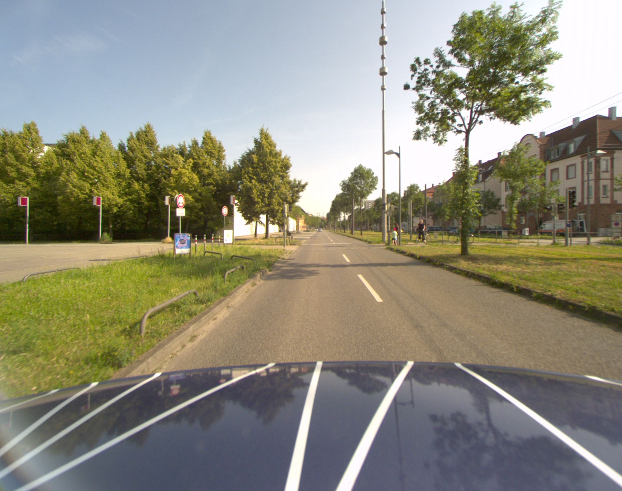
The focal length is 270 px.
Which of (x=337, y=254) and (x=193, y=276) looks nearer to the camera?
(x=193, y=276)

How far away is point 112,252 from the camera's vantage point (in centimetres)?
1636

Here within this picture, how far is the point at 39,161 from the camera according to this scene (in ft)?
84.3

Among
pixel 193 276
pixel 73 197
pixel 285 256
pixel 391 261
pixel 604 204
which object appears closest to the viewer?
pixel 193 276

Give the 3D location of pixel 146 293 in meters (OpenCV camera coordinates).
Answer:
(-3.72, 1.07, 6.35)

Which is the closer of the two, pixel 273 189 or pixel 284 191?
pixel 273 189

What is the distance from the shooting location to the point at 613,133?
34907 mm

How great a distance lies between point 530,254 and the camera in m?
12.9

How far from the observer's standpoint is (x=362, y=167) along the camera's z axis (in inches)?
1367

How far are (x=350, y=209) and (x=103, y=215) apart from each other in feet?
116

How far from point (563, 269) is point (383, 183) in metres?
14.5

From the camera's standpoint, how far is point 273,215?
25.7 m

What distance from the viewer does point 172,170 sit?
1132 inches

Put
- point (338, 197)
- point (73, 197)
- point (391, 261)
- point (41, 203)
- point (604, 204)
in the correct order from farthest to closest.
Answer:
1. point (338, 197)
2. point (604, 204)
3. point (41, 203)
4. point (73, 197)
5. point (391, 261)

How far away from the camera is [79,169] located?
2395 cm

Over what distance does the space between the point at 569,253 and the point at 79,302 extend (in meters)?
19.6

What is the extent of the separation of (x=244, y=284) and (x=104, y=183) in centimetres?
2465

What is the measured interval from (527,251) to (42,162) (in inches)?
1567

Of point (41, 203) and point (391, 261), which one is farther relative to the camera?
point (41, 203)

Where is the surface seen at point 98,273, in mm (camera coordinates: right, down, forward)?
(-6732, 850, 8878)

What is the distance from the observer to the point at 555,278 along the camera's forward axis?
22.8ft

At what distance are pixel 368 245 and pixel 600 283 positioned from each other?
1556cm

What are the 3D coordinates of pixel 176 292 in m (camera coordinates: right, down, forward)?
(-3.08, 1.06, 6.42)
